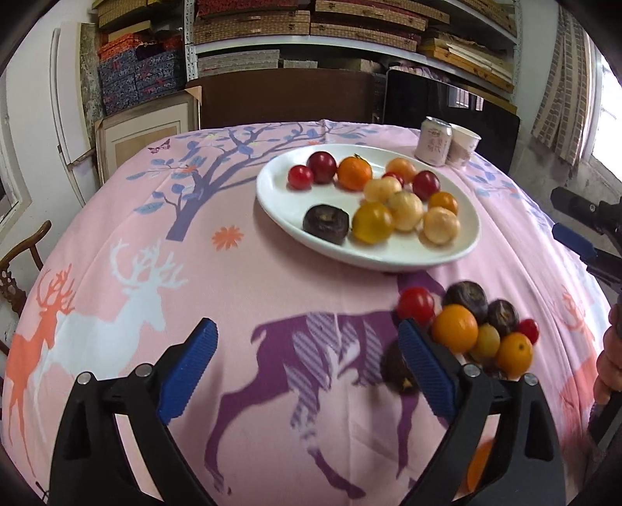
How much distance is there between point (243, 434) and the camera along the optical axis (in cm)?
10.9

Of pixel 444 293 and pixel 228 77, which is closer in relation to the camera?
pixel 444 293

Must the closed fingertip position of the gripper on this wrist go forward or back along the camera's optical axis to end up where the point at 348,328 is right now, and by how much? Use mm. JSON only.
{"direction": "forward", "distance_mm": 35}

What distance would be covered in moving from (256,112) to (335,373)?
1125mm

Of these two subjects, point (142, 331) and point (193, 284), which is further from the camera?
point (193, 284)

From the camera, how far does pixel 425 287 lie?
0.192 metres

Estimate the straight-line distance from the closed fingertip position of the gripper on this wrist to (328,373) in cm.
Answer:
4.5

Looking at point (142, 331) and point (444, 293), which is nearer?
point (142, 331)

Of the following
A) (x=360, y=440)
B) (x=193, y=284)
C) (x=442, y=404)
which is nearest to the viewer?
(x=442, y=404)

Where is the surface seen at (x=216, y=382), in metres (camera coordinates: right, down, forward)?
(-0.058, 0.081, 0.131)

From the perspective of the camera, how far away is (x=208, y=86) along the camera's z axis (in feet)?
2.745

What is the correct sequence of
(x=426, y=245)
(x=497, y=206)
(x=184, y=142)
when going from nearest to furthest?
1. (x=426, y=245)
2. (x=497, y=206)
3. (x=184, y=142)

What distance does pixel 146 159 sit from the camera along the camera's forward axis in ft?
1.271

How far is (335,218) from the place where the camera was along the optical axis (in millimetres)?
202

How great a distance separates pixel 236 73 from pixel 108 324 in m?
1.136

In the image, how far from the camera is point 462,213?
0.786 ft

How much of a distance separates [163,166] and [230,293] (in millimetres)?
334

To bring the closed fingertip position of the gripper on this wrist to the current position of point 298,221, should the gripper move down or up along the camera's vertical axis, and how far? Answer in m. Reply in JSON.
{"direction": "up", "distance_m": 0.069}

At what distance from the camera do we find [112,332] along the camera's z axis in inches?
5.45

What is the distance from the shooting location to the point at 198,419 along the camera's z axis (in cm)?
11.2

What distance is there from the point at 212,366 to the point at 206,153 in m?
0.371

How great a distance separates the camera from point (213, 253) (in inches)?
8.36

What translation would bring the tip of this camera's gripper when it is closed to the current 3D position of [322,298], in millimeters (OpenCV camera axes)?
(12, -3, 52)

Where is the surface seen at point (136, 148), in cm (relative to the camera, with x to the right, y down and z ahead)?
(-85.8, -54.1, 88.7)

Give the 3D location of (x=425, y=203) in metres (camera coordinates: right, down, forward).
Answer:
(0.153, -0.068, 0.277)

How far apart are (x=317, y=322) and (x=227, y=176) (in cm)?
25.0

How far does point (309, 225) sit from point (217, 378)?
13.7 cm
